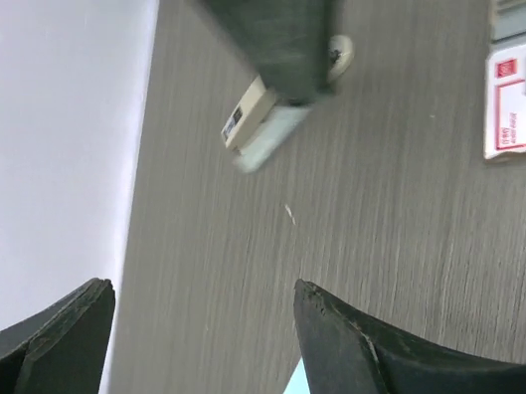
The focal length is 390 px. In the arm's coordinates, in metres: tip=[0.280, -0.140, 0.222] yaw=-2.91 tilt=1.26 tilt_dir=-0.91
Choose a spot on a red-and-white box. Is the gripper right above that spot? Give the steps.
Red-and-white box: at (507, 65)
Going straight down, the gripper lands at: (435, 296)
Gap right in the image ≈ 0.061 m
Gap up in the image ≈ 0.144 m
Image right, in the arm's axes = (cos(yaw), sin(yaw)) = (cos(-2.91), sin(-2.91)) = (-0.973, -0.230)
Image up, in the arm's axes = (-sin(yaw), cos(yaw)) = (0.230, -0.973)
Move = gap right * image right + gap up * image up = 0.061 * (-0.973, -0.230) + 0.144 * (0.230, -0.973) = (-0.026, -0.154) m
Goal = tip + move = (0.280, -0.140) + (-0.026, -0.154) = (0.254, -0.294) m
Distance to move = sqrt((-0.026)^2 + (-0.154)^2) = 0.156 m
Lined up (within 0.02 m)? 0.156 >= 0.02, so no
